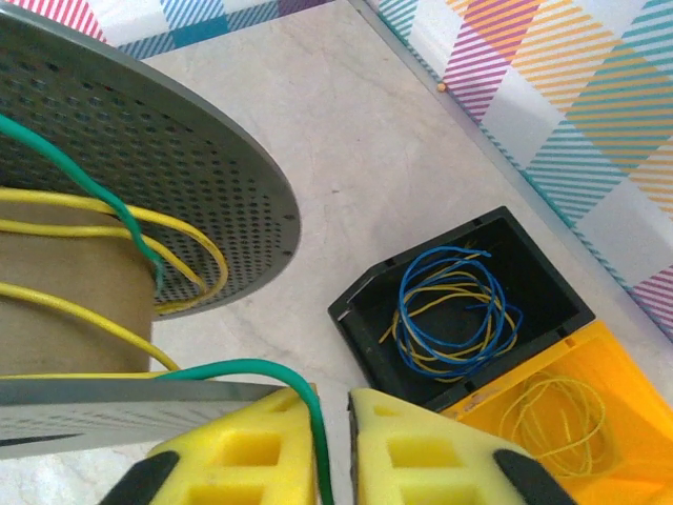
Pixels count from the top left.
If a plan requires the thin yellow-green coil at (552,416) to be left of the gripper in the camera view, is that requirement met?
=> no
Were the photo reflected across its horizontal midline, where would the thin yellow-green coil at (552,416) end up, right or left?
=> right
